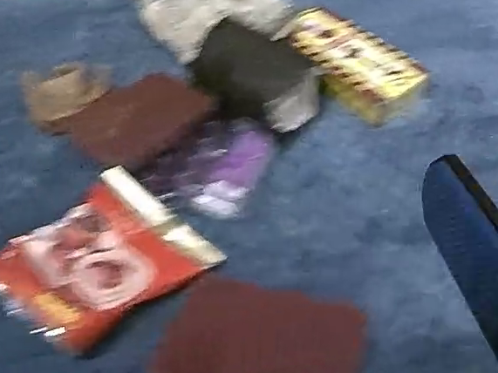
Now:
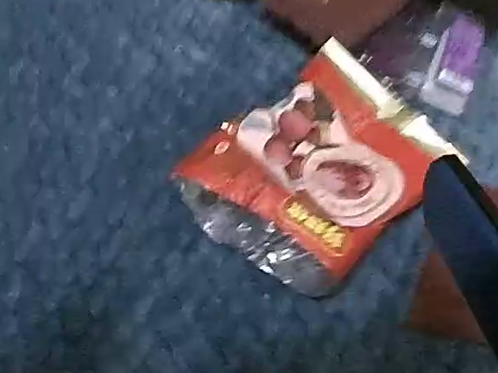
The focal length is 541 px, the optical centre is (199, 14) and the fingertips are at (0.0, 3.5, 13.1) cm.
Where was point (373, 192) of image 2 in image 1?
[127, 283]
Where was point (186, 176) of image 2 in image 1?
out of view
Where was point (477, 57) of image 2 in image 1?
[254, 165]
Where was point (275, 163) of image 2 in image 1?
[51, 265]
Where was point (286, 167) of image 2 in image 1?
[60, 267]
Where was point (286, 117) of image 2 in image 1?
[65, 230]
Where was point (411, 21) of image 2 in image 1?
[205, 138]
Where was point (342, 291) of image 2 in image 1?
[100, 354]
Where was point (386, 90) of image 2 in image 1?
[158, 203]
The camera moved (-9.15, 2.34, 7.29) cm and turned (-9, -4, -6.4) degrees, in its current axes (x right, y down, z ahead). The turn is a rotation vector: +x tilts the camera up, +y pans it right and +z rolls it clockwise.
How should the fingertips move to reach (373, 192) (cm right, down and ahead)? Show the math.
Same point in image 1: (127, 283)
Lens distortion: too large to triangulate
Depth ≈ 17.6 cm
Right of the camera ≈ 6.1 cm
Down from the camera ≈ 6.3 cm
Offset = (right, down, depth) - fingertips = (6.1, 6.3, 17.6) - (0.0, 3.5, 13.1) = (6.1, 2.8, 4.5) cm
If I closed now, would that point be between the fingertips? no
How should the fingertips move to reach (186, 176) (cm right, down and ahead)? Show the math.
Same point in image 1: out of view, so can't triangulate
Depth ≈ 16.9 cm
Right of the camera = (x - centre x) · depth / focal length = (186 - 199) · 16.9 / 541 = -0.4 cm
Down from the camera = (y - centre y) · depth / focal length = (176 - 14) · 16.9 / 541 = 5.1 cm
Offset = (right, down, depth) - fingertips = (-0.4, 5.1, 16.9) - (0.0, 3.5, 13.1) = (-0.4, 1.6, 3.8) cm
If I closed now, would that point be between the fingertips? no
